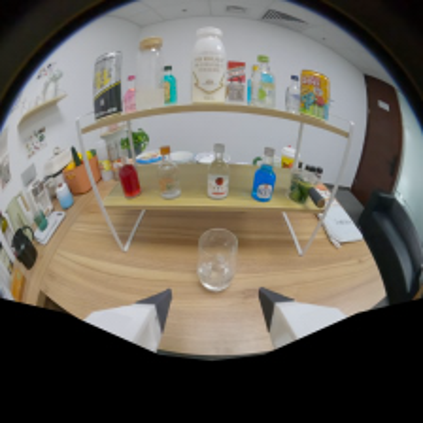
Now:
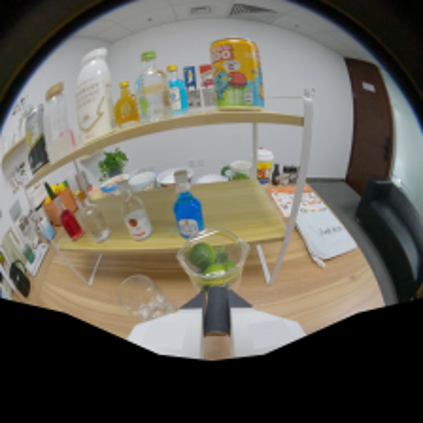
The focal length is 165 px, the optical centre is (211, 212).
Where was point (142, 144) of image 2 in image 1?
[162, 128]
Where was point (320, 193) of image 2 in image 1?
hidden
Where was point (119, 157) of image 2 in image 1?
[142, 137]
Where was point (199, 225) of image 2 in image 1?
[272, 192]
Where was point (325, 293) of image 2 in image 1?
[341, 268]
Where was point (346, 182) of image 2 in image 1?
[351, 191]
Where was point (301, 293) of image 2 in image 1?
[324, 265]
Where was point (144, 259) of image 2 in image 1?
[188, 227]
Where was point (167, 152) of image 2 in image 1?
[185, 138]
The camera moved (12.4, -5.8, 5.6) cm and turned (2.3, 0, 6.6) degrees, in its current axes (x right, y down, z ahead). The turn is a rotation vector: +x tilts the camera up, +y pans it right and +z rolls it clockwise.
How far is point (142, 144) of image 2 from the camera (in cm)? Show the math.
Match in image 1: (162, 128)
Lens distortion: too large to triangulate
Depth ~ 181.7 cm
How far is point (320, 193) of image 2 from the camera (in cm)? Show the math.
Match in image 1: hidden, so can't triangulate
Depth ~ 193.0 cm
